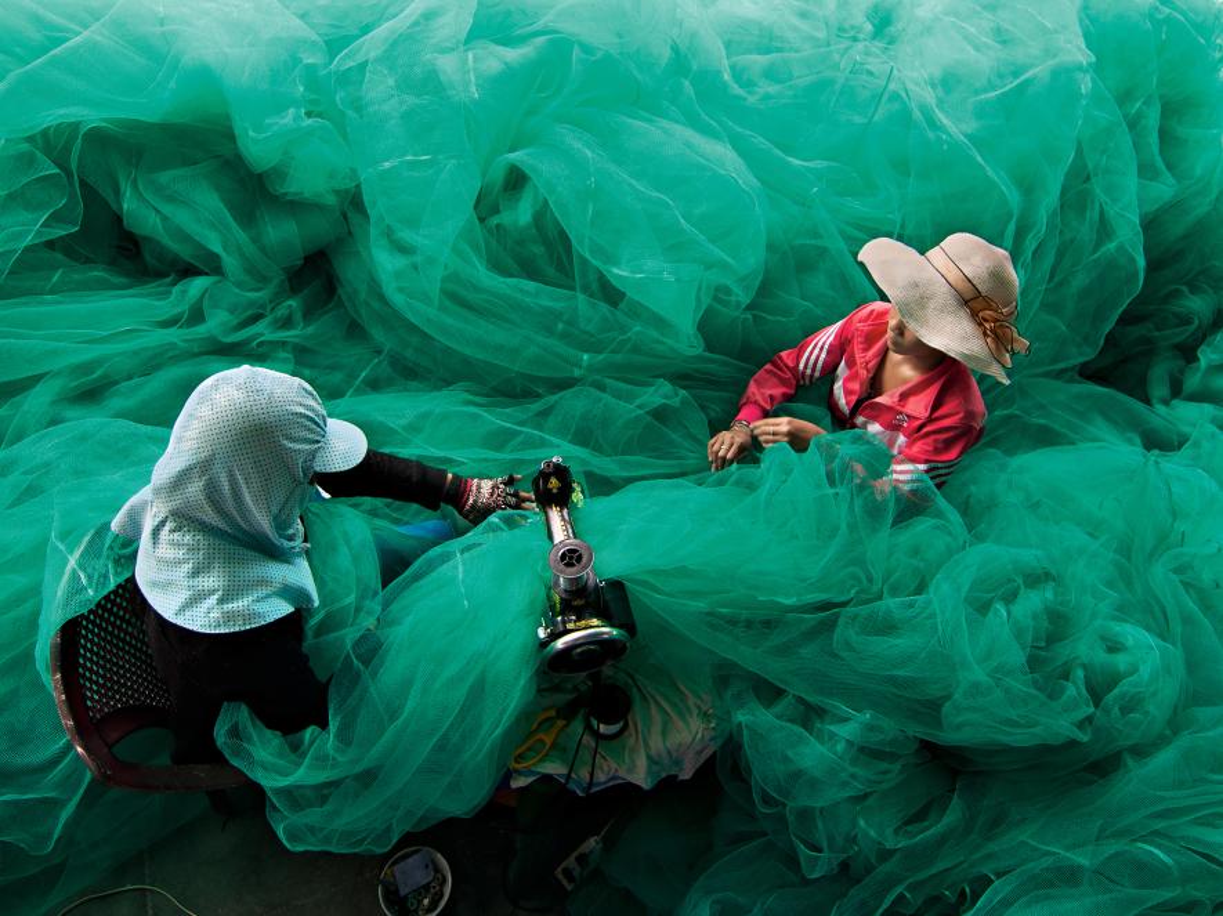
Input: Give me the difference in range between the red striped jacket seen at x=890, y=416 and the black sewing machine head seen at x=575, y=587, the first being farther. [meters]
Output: 0.45
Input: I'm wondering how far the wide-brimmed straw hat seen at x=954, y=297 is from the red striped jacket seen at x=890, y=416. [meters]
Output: 0.31
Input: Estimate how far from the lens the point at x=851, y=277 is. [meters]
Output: 2.70
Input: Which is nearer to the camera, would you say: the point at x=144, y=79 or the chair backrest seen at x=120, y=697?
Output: chair backrest seen at x=120, y=697
